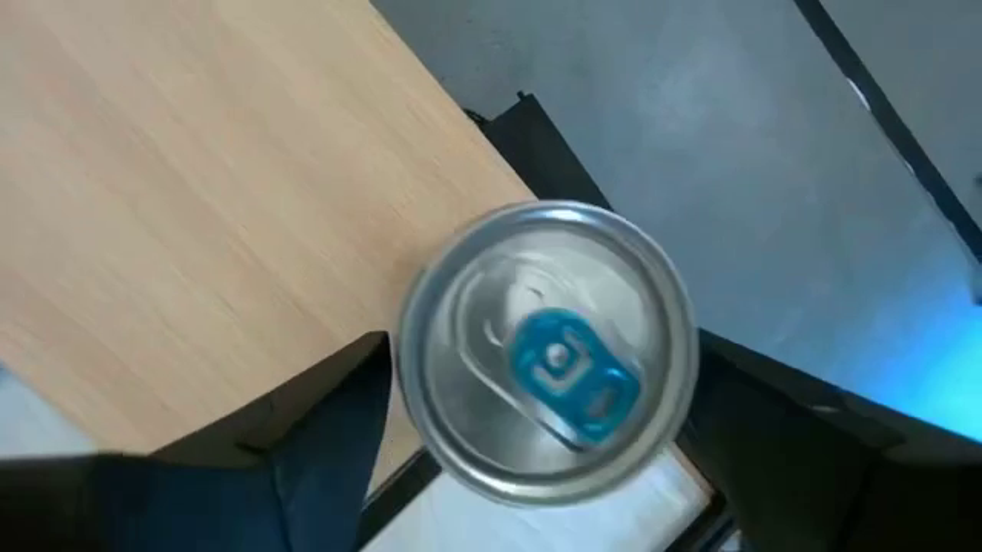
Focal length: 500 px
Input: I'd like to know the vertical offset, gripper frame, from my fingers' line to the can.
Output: Up: 0.9 cm.
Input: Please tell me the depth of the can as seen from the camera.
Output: 9.7 cm.
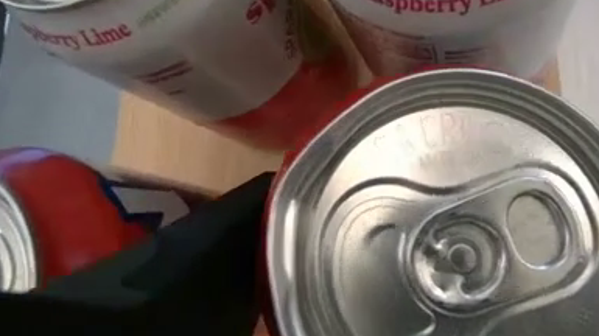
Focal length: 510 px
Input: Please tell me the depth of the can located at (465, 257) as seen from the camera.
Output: 7.1 cm.
